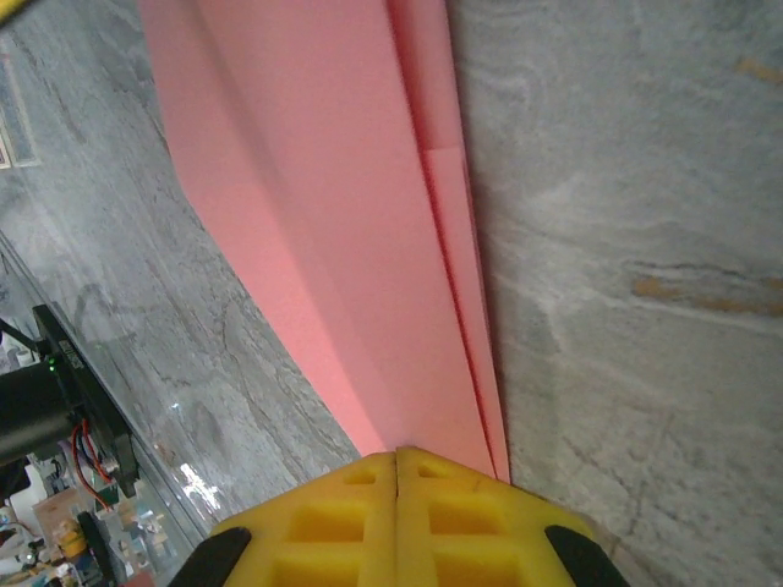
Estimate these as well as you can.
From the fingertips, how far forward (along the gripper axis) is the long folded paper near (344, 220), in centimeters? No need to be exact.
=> ~1 cm.
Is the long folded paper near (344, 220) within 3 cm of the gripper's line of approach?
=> Nope.
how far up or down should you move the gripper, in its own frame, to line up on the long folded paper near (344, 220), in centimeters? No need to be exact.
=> 5 cm up.
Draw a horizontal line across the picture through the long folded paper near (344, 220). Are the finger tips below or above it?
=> Below.
